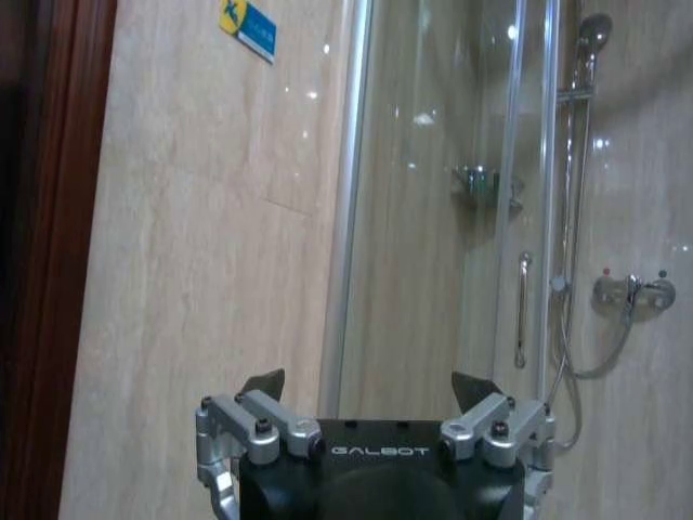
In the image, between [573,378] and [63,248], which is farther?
[573,378]

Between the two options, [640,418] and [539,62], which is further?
[640,418]

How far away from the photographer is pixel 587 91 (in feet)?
4.018

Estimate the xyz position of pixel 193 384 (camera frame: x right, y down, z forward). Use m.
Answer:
(-0.265, 0.155, 0.583)

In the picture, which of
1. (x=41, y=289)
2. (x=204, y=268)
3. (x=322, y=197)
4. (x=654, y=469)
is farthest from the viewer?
(x=654, y=469)

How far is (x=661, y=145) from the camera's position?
1.114 metres

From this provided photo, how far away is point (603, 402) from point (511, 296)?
0.793 metres

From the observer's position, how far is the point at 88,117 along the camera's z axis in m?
0.453

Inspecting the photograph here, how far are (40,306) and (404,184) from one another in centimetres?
77.5

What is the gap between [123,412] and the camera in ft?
1.661

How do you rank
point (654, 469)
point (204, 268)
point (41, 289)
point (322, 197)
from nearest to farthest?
point (41, 289) → point (204, 268) → point (322, 197) → point (654, 469)

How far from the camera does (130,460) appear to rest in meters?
0.514

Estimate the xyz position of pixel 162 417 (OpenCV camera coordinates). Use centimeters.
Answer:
(-29.7, 18.6, 54.7)

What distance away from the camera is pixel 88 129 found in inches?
17.84

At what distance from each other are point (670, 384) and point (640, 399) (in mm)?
81

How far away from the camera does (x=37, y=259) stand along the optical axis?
1.383 ft

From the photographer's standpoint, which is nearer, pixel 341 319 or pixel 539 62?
pixel 539 62

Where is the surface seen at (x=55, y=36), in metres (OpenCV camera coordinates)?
(-0.367, -0.207, 0.436)

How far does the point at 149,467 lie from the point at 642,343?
1323mm

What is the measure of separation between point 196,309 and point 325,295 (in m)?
0.299

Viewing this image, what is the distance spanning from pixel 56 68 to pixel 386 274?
71.5 cm

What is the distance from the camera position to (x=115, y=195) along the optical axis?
19.42 inches

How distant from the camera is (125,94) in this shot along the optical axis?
0.500 m
